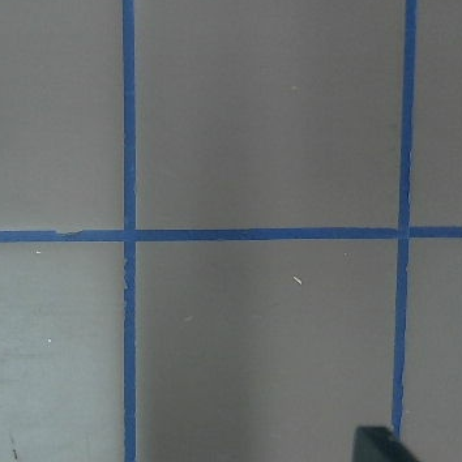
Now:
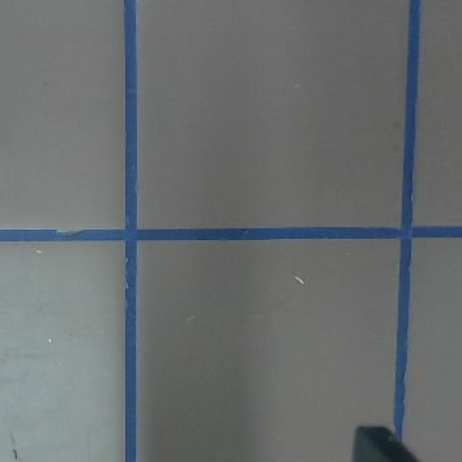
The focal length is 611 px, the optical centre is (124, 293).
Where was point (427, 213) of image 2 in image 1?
[424, 213]
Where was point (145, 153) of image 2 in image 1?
[144, 154]
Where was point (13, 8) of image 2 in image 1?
[12, 11]
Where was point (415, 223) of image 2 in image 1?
[413, 224]
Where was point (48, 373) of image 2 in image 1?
[48, 374]
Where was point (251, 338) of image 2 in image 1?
[249, 338]
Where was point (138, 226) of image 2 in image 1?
[137, 227]
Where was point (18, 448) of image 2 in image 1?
[18, 448]
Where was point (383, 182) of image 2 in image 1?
[380, 182]
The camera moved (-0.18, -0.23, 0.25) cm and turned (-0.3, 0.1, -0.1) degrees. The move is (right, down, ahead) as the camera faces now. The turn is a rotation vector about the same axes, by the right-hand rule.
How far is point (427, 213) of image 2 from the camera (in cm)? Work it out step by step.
Match in image 1: (424, 213)
Lens distortion: small
Corrected for the turn = (424, 213) rotated by (0.3, -0.1, 0.1) degrees = (423, 210)
Parallax in x = 423 - 427 = -4 px, too small to triangulate
Depth: about 52.2 cm
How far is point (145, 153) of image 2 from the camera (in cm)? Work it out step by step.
Match in image 1: (144, 154)
Lens distortion: small
Corrected for the turn = (144, 154) rotated by (0.3, -0.1, 0.1) degrees = (143, 151)
Parallax in x = 143 - 145 = -2 px, too small to triangulate
Depth: about 51.4 cm
